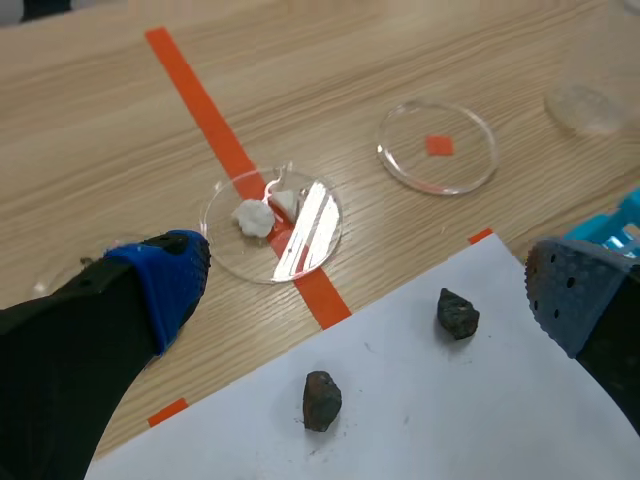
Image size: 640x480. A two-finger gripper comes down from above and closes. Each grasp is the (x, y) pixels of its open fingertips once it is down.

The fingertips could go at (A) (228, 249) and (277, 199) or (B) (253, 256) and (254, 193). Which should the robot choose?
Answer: B

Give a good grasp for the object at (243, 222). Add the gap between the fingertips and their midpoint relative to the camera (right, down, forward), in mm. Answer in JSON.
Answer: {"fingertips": [[248, 190], [264, 260]], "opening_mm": 56, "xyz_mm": [-44, -16, 256]}

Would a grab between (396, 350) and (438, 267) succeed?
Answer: No

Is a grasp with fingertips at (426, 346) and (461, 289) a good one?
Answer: Yes

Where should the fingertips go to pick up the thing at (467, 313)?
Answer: [[434, 350], [465, 293]]

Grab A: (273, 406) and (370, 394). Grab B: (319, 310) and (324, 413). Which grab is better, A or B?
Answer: A

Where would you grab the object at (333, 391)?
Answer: [[283, 400], [362, 402]]

